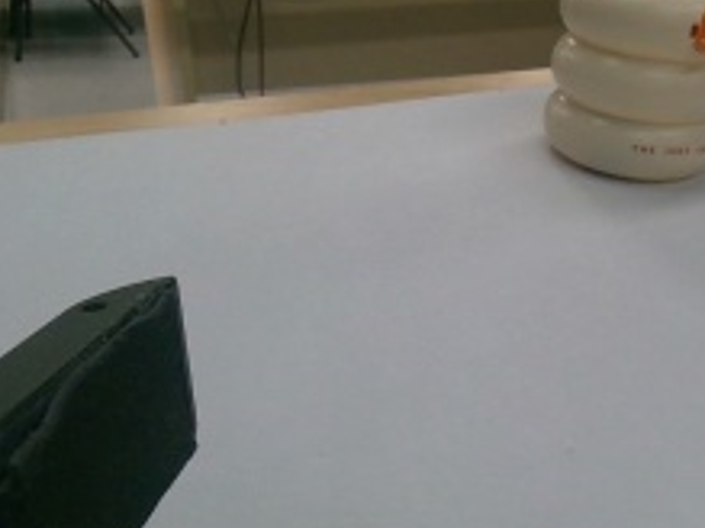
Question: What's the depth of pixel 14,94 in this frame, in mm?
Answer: Maybe 2818mm.

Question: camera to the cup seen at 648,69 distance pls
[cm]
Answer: 33.8cm or so.

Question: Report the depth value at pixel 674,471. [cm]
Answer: Around 19.4cm.

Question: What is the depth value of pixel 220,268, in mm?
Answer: Around 299mm.

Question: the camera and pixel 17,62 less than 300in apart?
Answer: yes

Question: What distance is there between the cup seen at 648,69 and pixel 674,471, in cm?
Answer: It comes to 22.2cm.

